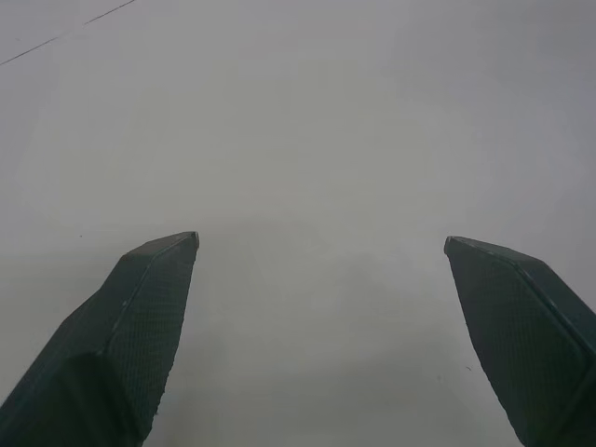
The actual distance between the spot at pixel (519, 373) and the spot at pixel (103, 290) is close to 0.078 metres.
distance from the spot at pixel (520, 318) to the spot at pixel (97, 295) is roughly 0.077 metres
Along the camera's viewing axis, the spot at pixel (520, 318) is 0.068 metres out.
